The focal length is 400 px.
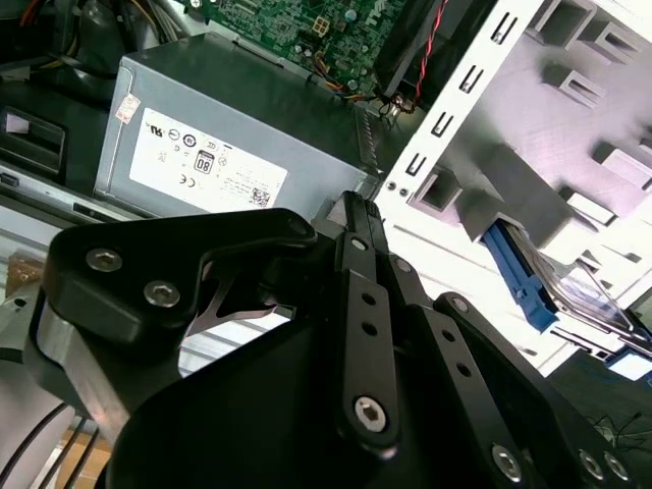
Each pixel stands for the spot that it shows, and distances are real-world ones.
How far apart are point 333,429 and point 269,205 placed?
6.85 inches

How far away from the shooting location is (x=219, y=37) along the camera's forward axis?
308 millimetres

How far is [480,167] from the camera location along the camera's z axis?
0.368 metres

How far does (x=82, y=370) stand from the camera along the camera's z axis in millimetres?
73

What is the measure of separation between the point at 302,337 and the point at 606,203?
0.403 metres

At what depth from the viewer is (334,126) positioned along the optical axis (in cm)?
25.5

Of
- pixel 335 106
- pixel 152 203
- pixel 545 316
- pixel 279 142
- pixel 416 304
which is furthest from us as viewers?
pixel 335 106

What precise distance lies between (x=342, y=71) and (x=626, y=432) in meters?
2.330

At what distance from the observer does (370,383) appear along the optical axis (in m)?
0.069

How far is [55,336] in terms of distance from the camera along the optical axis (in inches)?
2.98

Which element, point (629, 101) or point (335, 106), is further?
point (629, 101)

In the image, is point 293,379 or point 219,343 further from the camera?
point 219,343

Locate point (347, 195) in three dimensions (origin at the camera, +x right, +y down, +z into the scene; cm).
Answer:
(0.9, -1.9, 16.0)

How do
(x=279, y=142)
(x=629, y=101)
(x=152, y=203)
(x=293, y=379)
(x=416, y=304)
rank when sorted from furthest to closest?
(x=629, y=101), (x=152, y=203), (x=279, y=142), (x=416, y=304), (x=293, y=379)

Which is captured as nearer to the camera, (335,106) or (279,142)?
(279,142)

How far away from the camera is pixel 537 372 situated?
9.9 cm

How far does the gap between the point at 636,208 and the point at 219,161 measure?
390 millimetres

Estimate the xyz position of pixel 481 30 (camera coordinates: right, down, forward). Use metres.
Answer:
(0.063, -0.086, 0.162)

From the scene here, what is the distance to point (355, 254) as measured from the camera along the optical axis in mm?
115

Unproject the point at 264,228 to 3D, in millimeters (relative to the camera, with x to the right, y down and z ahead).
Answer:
(-16, -4, 107)

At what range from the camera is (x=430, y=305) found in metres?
0.114

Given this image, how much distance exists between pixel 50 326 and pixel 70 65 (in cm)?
32.8
